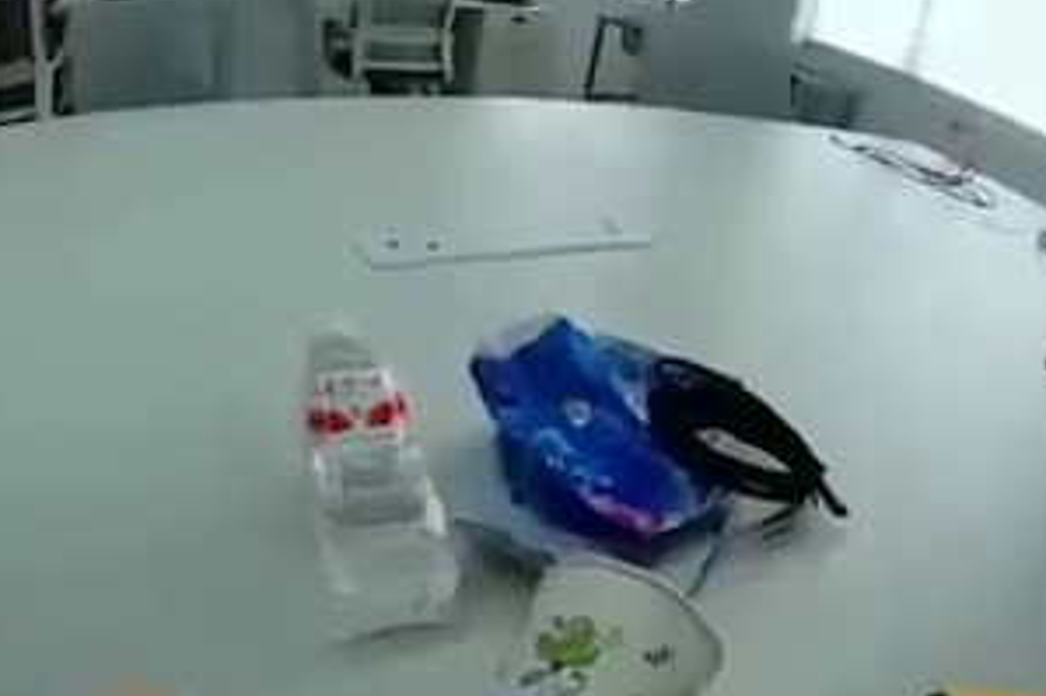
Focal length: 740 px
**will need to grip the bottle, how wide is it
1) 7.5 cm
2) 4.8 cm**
2

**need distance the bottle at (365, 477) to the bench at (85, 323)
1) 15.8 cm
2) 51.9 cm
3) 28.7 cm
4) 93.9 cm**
3

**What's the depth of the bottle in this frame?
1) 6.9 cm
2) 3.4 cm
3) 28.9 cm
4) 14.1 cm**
3

